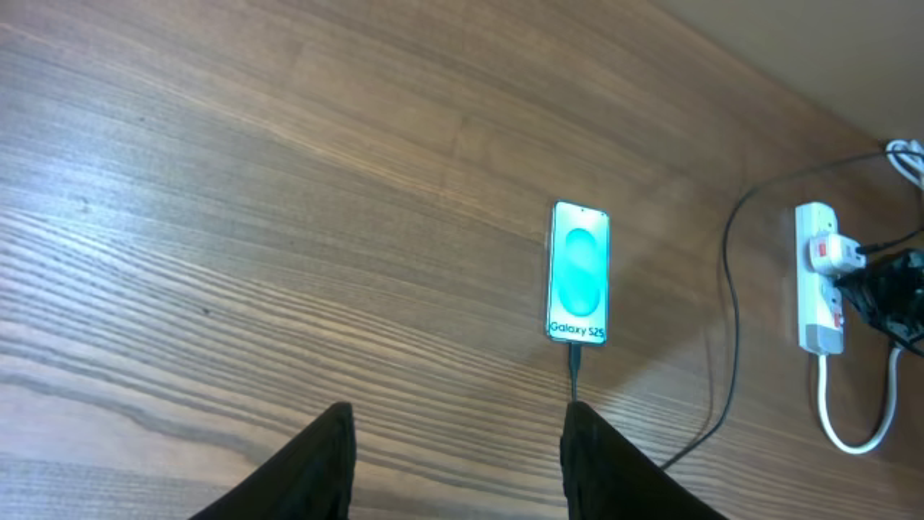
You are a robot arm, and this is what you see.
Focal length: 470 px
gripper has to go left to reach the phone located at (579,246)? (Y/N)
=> N
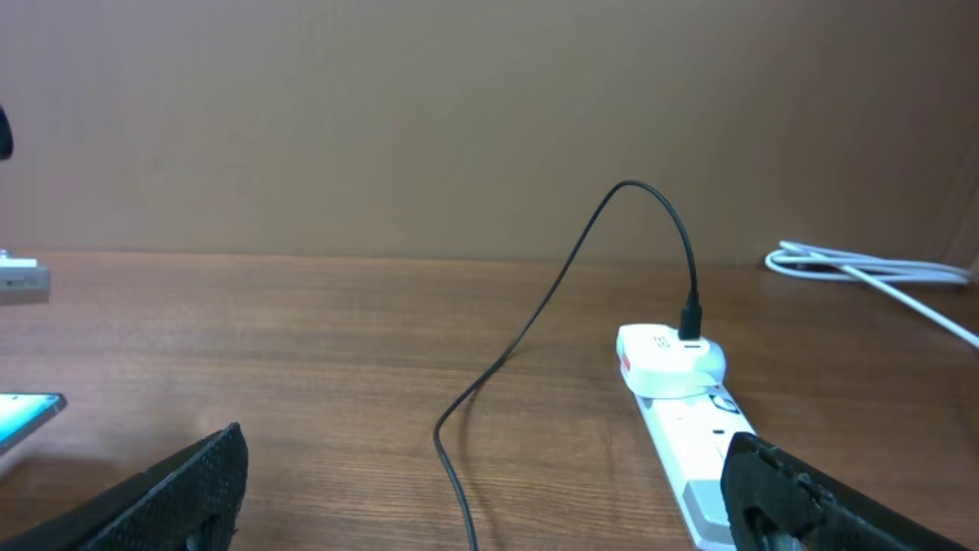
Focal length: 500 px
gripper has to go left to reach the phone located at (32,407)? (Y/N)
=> Y
